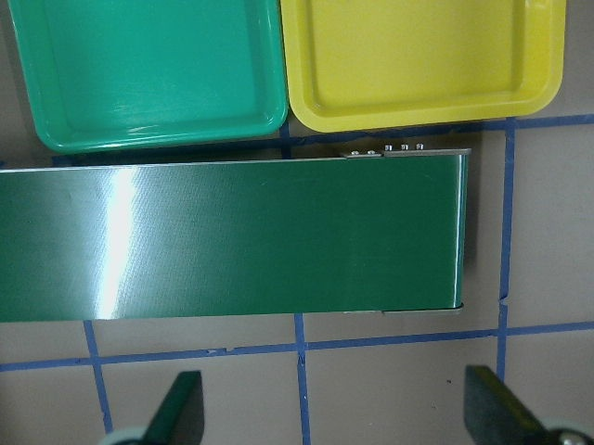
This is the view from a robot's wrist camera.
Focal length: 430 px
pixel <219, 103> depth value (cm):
44.4
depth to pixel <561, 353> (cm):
51.6
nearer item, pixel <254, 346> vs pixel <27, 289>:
pixel <27, 289>
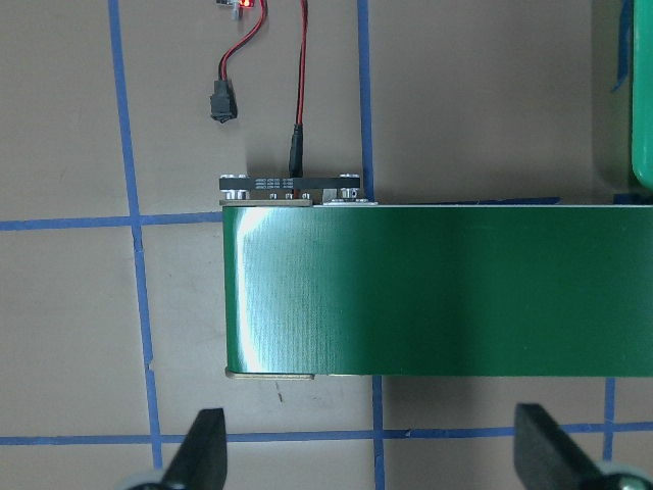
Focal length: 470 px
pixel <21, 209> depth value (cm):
48.6
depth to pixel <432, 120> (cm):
45.9
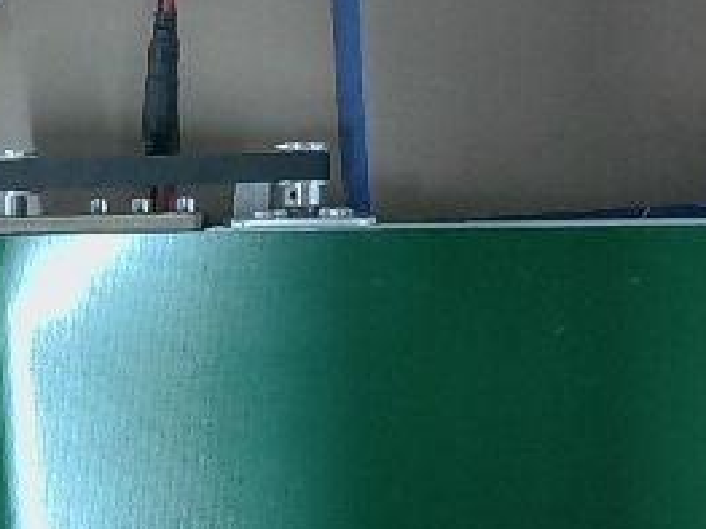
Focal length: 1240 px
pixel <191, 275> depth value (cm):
39.8
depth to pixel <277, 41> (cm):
46.5
